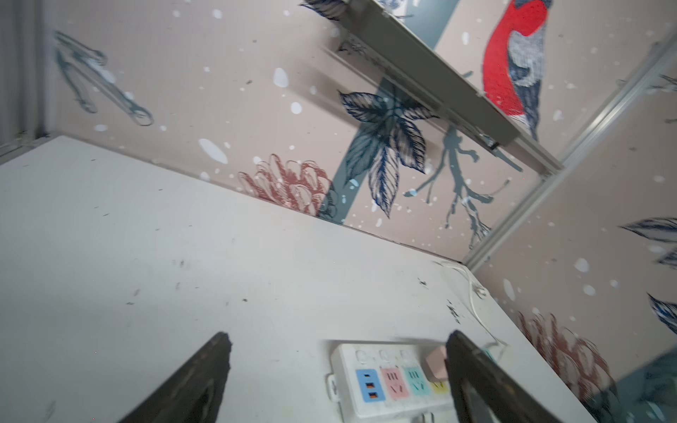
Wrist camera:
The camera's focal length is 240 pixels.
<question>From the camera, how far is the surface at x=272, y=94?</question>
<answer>About 49.2 centimetres.</answer>
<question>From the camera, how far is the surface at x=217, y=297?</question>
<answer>About 31.6 centimetres.</answer>
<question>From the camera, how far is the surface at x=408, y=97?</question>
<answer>About 56.9 centimetres.</answer>
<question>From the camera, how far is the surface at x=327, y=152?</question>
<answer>About 58.6 centimetres.</answer>
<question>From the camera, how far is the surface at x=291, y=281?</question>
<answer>About 40.1 centimetres.</answer>
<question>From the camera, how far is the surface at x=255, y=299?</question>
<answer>About 34.1 centimetres.</answer>
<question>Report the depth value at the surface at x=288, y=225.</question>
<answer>About 52.3 centimetres from the camera.</answer>
